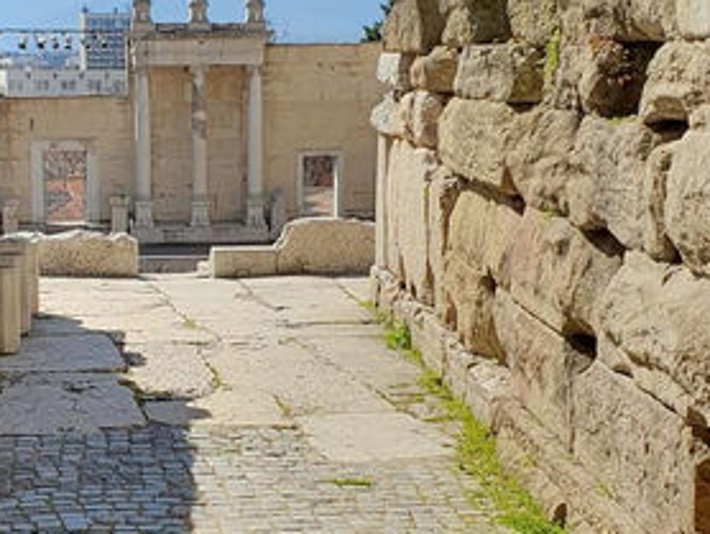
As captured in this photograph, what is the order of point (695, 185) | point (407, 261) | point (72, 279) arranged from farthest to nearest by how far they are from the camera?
1. point (72, 279)
2. point (407, 261)
3. point (695, 185)

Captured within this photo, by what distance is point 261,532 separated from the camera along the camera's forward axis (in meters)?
6.51

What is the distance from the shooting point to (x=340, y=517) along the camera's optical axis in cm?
673

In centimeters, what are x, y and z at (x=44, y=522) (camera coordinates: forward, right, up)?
(651, -139, -114)

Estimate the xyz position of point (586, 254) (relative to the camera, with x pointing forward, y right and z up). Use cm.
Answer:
(663, 102, 6)

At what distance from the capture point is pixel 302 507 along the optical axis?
22.6 ft

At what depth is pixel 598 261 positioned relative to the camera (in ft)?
21.2

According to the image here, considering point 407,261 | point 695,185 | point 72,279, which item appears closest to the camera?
point 695,185

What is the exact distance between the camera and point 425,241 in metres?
10.5

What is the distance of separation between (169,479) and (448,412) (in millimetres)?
2059

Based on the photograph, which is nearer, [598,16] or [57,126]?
[598,16]

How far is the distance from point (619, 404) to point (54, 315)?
283 inches

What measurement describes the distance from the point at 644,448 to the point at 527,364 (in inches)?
68.1

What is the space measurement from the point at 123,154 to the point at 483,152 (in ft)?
83.1

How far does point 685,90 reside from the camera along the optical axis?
18.2ft

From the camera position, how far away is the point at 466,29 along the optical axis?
911 cm

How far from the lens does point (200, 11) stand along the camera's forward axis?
32564 millimetres

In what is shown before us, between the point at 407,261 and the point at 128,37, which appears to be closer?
the point at 407,261

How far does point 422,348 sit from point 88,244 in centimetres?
645

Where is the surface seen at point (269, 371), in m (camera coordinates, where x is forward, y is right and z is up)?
(9.88, -0.58, -0.70)

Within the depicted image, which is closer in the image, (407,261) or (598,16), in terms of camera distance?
(598,16)

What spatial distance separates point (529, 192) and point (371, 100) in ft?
84.2

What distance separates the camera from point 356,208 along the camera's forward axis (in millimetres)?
33196
